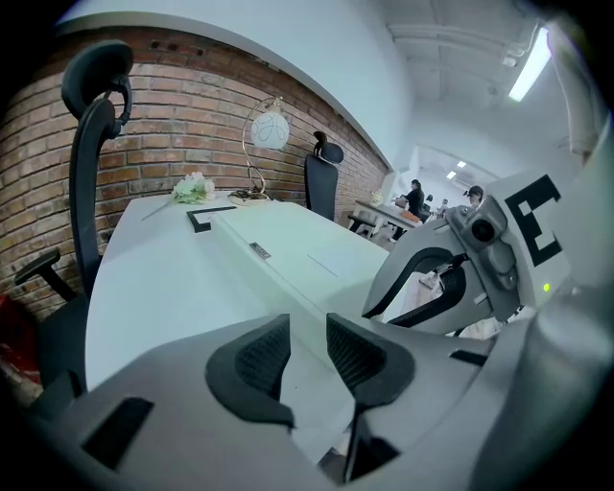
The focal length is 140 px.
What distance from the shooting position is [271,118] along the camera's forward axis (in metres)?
0.355

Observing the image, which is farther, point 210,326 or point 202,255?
point 202,255

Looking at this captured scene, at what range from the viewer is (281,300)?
0.150 metres

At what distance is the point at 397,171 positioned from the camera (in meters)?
2.246

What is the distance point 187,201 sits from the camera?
0.390 metres

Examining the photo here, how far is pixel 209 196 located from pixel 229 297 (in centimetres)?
45.0

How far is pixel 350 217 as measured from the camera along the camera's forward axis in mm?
1164

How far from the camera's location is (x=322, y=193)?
914 mm

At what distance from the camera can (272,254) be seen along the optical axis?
0.184 m

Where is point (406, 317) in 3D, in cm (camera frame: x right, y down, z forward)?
(7.8, 5.8, 9.4)

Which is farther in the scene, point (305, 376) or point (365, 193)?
point (365, 193)

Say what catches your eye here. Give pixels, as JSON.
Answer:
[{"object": "counter", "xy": [144, 278]}]

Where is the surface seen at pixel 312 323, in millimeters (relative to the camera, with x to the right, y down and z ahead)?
(5, 77, 131)

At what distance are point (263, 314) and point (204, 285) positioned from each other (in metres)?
0.096

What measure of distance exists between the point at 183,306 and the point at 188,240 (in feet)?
0.526

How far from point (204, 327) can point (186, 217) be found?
322 mm

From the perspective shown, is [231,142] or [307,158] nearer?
[231,142]

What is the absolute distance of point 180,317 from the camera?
0.126 m
